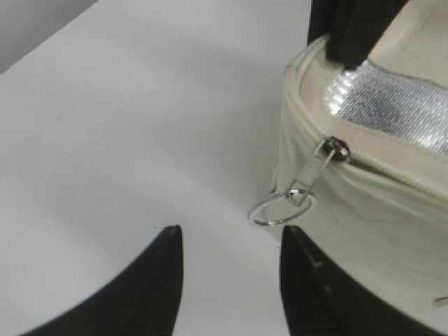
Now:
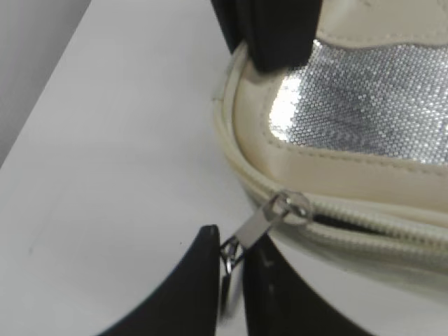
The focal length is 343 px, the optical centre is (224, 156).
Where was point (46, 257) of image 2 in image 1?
[23, 172]
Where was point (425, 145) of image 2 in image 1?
[428, 138]
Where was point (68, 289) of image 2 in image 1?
[37, 206]
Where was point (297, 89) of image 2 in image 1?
[351, 80]
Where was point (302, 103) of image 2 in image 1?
[353, 90]
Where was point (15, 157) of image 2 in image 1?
[18, 74]
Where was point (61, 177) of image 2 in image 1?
[62, 107]
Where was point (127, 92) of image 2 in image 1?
[151, 60]
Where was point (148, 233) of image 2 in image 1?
[134, 181]
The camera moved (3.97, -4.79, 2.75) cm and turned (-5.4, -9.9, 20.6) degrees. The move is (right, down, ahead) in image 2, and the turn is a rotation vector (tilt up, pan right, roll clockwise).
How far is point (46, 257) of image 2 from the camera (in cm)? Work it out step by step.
Same point in image 1: (23, 172)
Lens distortion: small
Without the rotation = (23, 172) rotated by (5.4, 9.9, -20.6) degrees = (107, 194)
Parallax in y = 194 - 257 = -63 px
Pixels from centre = 194 - 156 = 38 px
Depth = (focal length * move down - pixels from centre * move ahead) / parallax = (343 * (-4.79) - 38 * 2.75) / (-63) = (-1642.97 - 104.5) / (-63) = -1747.47 / (-63) = 27.7 cm
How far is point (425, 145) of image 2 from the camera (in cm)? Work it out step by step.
Same point in image 1: (428, 138)
Lens distortion: small
Without the rotation = (428, 138) rotated by (5.4, 9.9, -20.6) degrees = (493, 8)
Parallax in y = 8 - 145 = -137 px
Pixels from centre = 8 - 156 = -148 px
Depth = (focal length * move down - pixels from centre * move ahead) / parallax = (343 * (-4.79) - (-148) * 2.75) / (-137) = (-1642.97 - (-407)) / (-137) = -1235.97 / (-137) = 9.0 cm
